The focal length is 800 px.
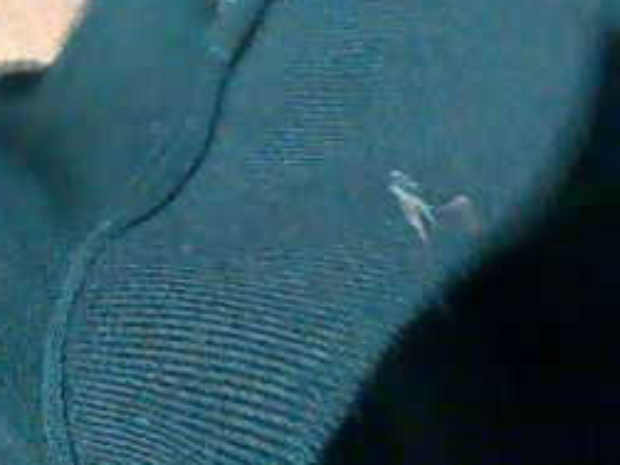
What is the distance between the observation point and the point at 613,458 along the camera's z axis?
18.5cm

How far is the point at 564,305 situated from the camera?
0.19 metres

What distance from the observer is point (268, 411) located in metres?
0.09

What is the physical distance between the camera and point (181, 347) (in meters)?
0.10

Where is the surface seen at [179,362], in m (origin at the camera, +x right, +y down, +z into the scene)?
(-0.017, 0.017, 0.101)

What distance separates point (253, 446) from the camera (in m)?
0.09

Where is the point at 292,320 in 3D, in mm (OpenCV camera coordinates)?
(-2, 11, 100)

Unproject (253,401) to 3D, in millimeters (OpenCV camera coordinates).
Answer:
(-7, 20, 93)

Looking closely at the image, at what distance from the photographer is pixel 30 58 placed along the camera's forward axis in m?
0.24

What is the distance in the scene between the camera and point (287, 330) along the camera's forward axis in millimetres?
99

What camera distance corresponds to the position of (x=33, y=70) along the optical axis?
227 mm

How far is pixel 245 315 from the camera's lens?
0.10 meters
